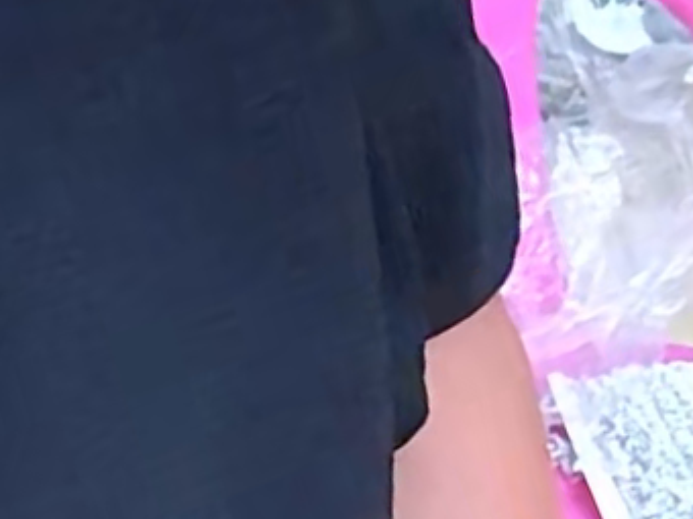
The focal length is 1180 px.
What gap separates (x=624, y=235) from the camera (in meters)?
0.756

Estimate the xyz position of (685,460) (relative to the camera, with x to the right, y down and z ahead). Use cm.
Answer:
(19.3, 11.5, 65.0)

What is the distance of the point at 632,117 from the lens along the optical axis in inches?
30.06

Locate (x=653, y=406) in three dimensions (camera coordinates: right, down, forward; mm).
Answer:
(184, 88, 691)

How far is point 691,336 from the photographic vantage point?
75.2 cm

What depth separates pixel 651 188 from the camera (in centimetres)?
74.4

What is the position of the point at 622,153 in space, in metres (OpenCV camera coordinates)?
(0.182, -0.071, 0.766)

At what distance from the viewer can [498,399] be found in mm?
296

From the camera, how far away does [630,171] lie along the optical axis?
2.491 feet

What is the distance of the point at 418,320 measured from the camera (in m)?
0.256

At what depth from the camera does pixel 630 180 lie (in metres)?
0.759

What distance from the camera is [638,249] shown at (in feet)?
2.445
